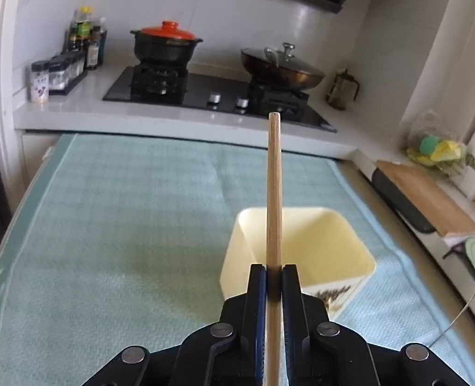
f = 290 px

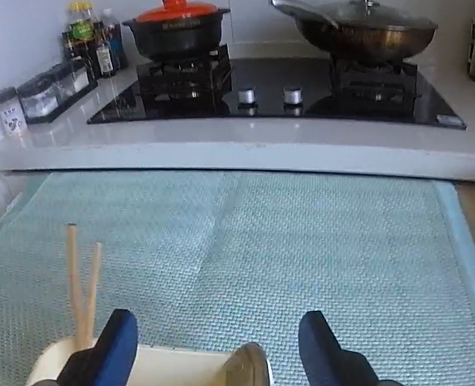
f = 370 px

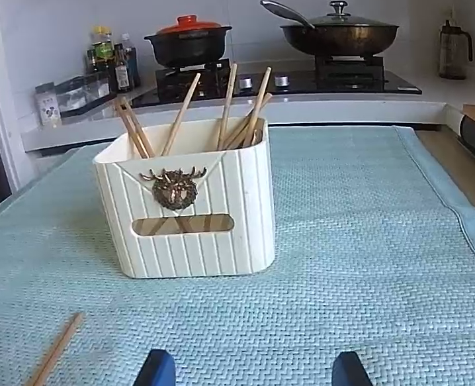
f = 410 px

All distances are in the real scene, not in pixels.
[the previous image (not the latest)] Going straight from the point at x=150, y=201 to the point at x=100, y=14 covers 78.6 cm.
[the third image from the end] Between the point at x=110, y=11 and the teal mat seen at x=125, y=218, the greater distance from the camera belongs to the point at x=110, y=11.
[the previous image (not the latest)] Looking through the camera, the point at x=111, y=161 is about 66.2 cm away.
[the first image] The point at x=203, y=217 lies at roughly 52.7 cm from the camera.
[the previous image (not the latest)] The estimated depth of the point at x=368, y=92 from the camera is 72.9 cm.
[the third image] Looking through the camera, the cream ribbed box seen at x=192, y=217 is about 36.9 cm away.
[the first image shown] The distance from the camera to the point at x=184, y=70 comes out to 91.1 cm.
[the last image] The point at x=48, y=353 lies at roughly 31.0 cm from the camera.
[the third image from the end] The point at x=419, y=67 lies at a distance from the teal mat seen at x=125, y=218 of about 106.8 cm.
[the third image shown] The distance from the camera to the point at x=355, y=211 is 49.4 cm.
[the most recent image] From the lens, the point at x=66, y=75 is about 119.3 cm away.
